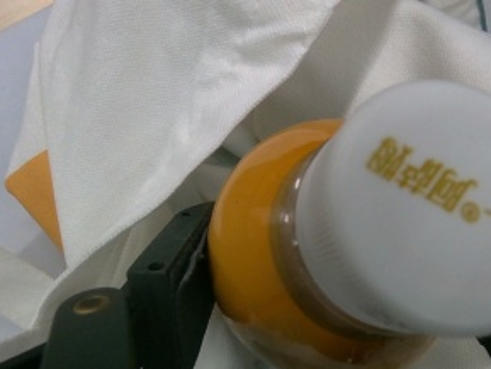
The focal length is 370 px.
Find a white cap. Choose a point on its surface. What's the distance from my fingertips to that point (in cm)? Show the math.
Where the fingertips would meet: pixel (327, 228), depth ~ 11.4 cm
White cap: pixel (432, 204), depth ~ 4.4 cm
Ahead = object depth - fingertip depth = 4.4 - 11.4 = -7.0 cm
Right of the fingertips ~ 0.7 cm
Down from the fingertips ~ -0.7 cm
Distance = sqrt(ahead**2 + right**2 + down**2) = sqrt((-7.0)**2 + 0.7**2 + (-0.7)**2) = 7.1 cm
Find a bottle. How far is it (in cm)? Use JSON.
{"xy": [389, 228], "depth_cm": 4.4}
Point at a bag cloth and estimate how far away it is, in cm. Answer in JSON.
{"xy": [169, 80], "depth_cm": 11.5}
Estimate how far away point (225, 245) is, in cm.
7.4
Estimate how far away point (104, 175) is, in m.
0.120
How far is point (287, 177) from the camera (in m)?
0.070
